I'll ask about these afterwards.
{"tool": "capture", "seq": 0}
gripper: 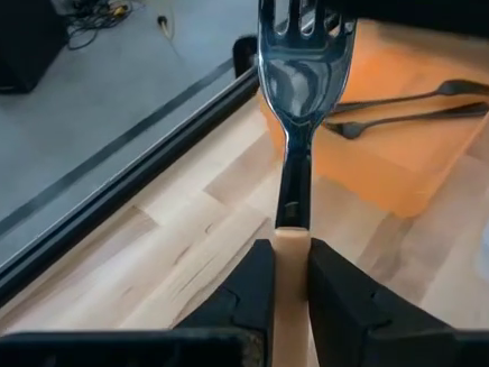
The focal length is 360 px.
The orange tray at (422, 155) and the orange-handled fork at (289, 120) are 31 cm apart.
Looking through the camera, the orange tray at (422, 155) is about 36 cm away.
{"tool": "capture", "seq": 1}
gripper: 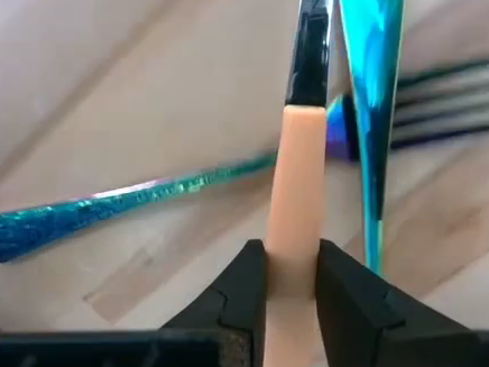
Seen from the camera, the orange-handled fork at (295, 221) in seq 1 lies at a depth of 9 cm.
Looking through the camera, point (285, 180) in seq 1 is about 9 cm away.
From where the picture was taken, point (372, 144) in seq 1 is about 12 cm away.
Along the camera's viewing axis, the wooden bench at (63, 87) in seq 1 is 13 cm out.
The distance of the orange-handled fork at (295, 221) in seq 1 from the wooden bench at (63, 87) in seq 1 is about 9 cm.
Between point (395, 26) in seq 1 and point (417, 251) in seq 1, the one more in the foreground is point (395, 26) in seq 1.
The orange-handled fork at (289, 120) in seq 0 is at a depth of 9 cm.
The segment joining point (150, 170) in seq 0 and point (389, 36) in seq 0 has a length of 35 cm.
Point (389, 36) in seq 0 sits 47 cm from the camera.
